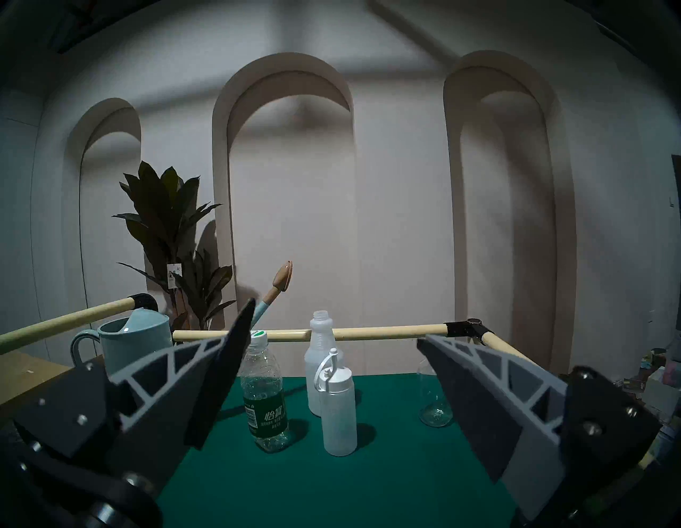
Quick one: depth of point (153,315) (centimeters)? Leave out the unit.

38.5

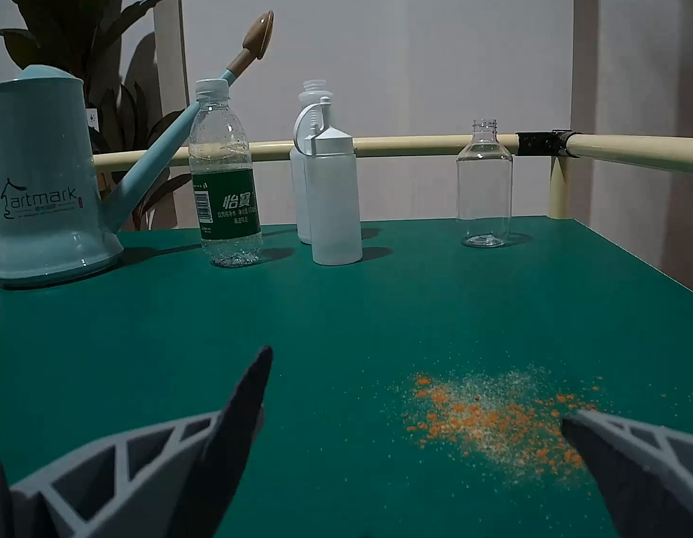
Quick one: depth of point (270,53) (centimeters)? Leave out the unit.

160.4

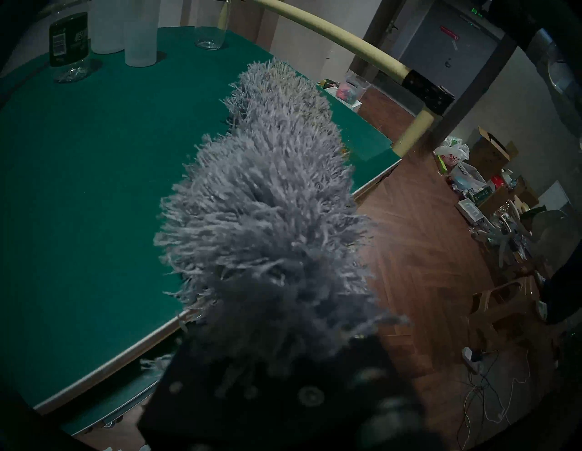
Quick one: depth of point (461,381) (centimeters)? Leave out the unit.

98.7

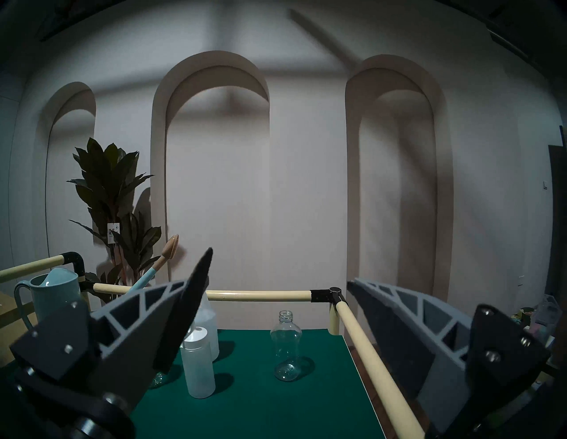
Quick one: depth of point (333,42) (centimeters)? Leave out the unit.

133.0

